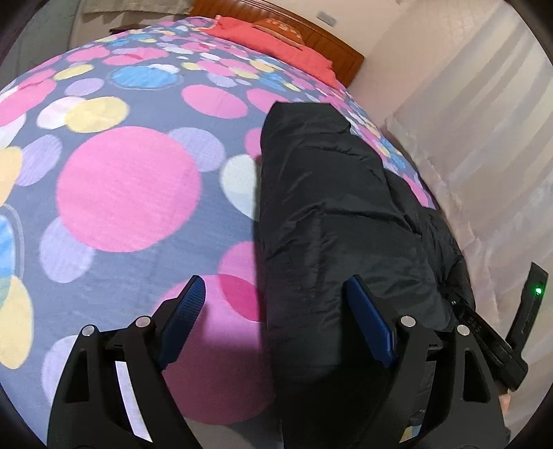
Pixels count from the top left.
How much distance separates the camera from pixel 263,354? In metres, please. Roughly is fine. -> The depth is 0.15 m.
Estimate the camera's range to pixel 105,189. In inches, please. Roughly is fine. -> Roughly 6 in from the viewpoint.
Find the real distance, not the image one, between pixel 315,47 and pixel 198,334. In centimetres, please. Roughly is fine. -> That's roughly 188 cm.
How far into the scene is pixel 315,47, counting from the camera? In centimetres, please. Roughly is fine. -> Maybe 124 cm.
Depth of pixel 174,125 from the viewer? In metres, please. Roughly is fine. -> I'd estimate 0.25 m.
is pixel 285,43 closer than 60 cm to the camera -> no
